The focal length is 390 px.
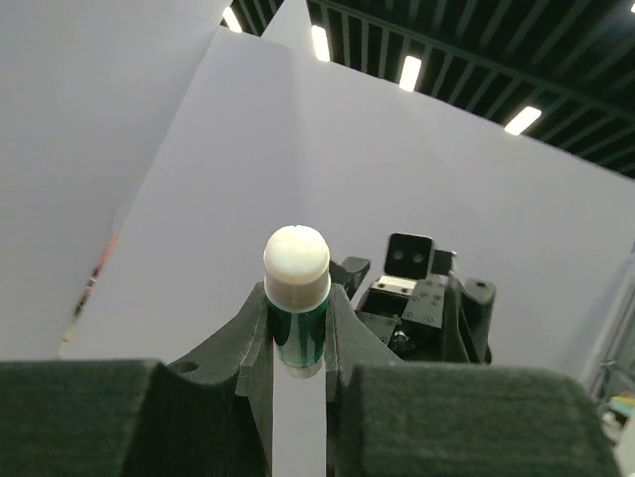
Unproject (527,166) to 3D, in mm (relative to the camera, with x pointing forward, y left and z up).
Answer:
(783, -419, 156)

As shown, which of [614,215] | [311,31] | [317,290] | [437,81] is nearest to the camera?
[317,290]

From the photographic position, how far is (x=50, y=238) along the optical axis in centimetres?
74.5

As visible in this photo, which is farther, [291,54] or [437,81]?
[437,81]

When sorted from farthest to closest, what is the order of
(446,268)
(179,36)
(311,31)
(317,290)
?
(311,31), (179,36), (446,268), (317,290)

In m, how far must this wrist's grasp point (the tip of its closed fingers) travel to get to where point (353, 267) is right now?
0.177

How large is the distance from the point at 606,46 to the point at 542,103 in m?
0.650

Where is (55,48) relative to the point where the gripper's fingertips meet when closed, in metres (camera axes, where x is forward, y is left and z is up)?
(0.443, 0.403, 0.319)

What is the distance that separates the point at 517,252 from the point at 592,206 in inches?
6.75

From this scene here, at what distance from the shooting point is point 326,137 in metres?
0.843

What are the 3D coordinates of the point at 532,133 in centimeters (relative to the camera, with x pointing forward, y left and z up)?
(298.6, -163.8, 84.8)

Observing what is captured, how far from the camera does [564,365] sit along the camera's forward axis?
0.758 m

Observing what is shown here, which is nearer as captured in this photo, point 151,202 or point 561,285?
point 561,285

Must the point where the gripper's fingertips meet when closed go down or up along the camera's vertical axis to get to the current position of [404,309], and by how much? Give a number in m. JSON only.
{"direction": "down", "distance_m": 0.032}

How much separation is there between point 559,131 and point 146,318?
3.015 m

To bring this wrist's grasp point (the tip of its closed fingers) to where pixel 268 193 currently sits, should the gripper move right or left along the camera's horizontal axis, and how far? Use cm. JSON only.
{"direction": "left", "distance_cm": 10.9}

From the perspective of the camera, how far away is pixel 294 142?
0.853m

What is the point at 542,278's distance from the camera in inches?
30.34

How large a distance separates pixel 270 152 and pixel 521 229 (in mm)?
550

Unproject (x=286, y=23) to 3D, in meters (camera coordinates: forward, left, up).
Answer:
(1.097, 0.098, 0.624)

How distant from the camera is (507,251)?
2.565ft

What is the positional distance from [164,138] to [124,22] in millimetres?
266

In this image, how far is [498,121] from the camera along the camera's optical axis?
305.3 cm

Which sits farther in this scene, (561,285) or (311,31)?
(311,31)

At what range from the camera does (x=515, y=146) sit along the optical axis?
0.787 m

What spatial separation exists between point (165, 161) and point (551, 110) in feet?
8.799

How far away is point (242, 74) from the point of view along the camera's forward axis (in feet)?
2.884
